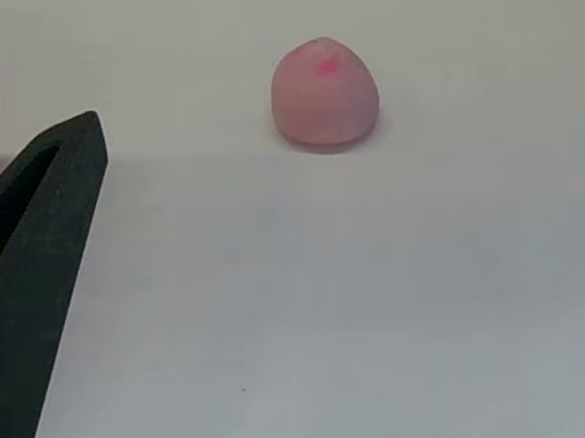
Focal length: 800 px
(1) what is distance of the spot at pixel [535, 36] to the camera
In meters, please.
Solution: 0.51
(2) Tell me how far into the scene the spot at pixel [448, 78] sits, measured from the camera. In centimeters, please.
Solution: 48
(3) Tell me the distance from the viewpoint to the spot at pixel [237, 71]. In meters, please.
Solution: 0.49
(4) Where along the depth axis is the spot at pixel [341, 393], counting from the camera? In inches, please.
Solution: 12
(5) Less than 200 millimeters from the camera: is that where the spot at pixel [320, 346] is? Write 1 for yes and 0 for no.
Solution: 0
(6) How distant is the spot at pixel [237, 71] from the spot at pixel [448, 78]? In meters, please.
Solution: 0.13
